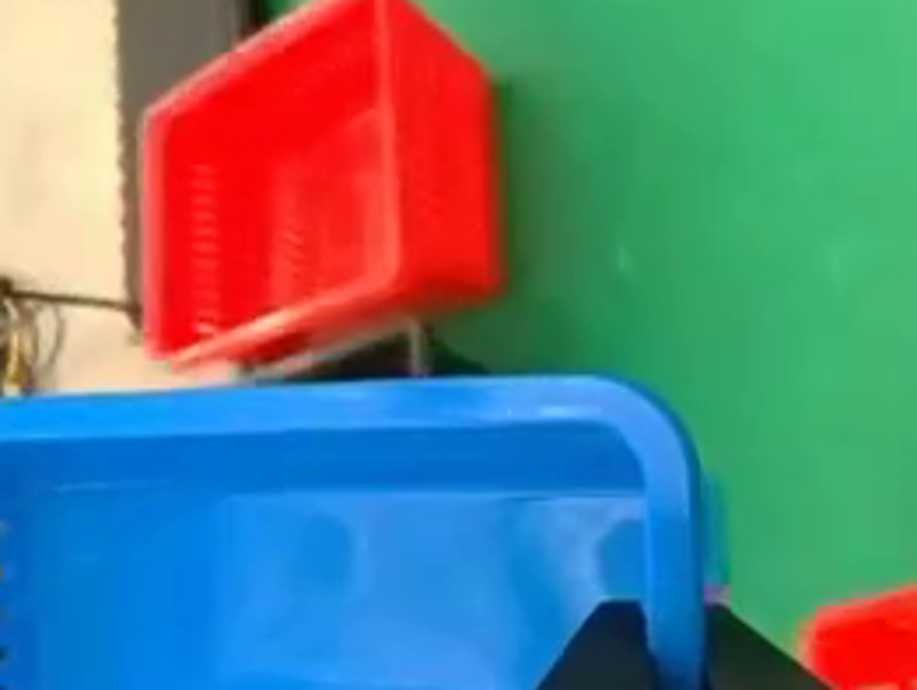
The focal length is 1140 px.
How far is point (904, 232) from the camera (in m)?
0.319
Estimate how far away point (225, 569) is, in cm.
18.5
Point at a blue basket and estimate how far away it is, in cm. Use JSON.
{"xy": [47, 635], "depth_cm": 20.0}
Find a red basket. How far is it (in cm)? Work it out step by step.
Pixel: (320, 148)
Endpoints: (306, 8), (324, 337)
Size in pixels = √((324 - 306)² + (337 - 8)²) = 329 px
Physical size ≈ 12.2 cm
Depth = focal length · physical size / size in pixels = 1140 · 12.2 / 329 = 42.3 cm
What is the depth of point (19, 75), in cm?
253.2
